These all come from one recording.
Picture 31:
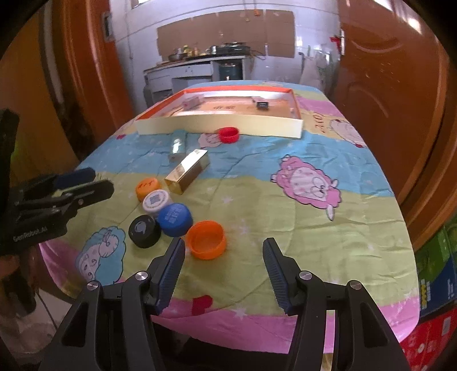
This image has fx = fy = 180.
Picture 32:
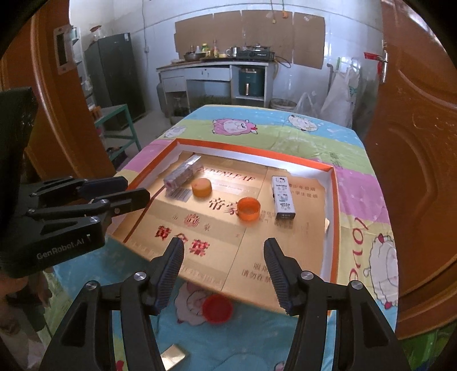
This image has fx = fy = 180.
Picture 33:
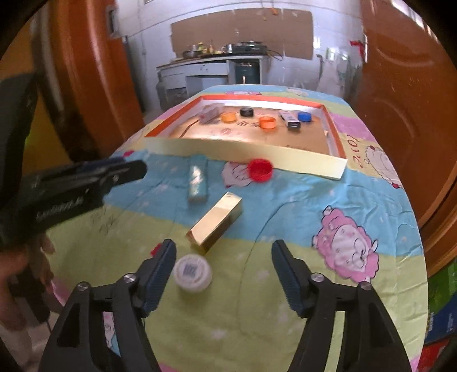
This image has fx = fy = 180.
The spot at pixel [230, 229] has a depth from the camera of 163 mm.
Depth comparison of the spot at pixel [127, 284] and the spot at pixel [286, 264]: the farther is the spot at pixel [286, 264].
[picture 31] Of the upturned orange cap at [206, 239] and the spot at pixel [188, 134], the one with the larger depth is the spot at pixel [188, 134].
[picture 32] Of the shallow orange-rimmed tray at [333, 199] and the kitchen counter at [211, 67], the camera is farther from the kitchen counter.
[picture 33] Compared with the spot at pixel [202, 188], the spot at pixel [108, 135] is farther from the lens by 103 mm.
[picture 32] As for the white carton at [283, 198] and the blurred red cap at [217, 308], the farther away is the white carton.
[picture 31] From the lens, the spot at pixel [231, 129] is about 252 mm away.
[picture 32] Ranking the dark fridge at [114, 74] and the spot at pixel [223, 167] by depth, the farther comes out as the dark fridge at [114, 74].
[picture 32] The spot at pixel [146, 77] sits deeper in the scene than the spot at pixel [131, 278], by 2007 mm.
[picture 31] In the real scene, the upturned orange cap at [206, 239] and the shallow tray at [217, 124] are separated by 188 mm, point to point.
